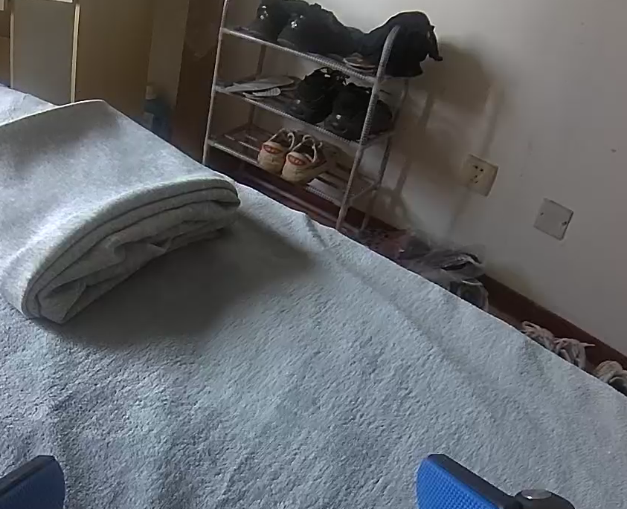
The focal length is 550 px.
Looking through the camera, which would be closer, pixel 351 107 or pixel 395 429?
pixel 395 429

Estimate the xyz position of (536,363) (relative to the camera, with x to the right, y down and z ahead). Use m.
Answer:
(0.211, 0.095, 0.486)

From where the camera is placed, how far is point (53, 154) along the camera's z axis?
1.567 ft

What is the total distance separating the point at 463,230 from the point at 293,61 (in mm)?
641

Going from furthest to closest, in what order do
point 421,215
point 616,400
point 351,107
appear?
point 421,215 > point 351,107 > point 616,400

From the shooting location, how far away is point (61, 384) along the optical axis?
315 millimetres

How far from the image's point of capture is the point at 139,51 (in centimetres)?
144.1

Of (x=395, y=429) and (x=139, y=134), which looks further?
(x=139, y=134)

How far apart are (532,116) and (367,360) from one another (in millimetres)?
1060

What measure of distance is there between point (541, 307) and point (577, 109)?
53.3cm

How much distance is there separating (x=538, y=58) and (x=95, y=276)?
3.847 feet

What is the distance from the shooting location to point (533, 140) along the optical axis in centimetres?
127.5

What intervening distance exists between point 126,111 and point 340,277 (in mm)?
1234

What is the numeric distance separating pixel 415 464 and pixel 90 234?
0.276m

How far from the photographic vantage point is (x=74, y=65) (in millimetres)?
1253

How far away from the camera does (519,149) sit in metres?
1.298

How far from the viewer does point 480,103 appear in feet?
4.262

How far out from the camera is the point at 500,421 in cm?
39.6

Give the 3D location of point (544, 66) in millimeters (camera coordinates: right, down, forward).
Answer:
(552, -456, 1195)

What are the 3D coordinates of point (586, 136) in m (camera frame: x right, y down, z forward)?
(0.657, -0.298, 1.208)

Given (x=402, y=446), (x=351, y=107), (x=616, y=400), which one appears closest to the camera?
(x=402, y=446)

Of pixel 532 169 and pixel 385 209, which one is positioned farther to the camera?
pixel 385 209

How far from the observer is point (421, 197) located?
57.71 inches
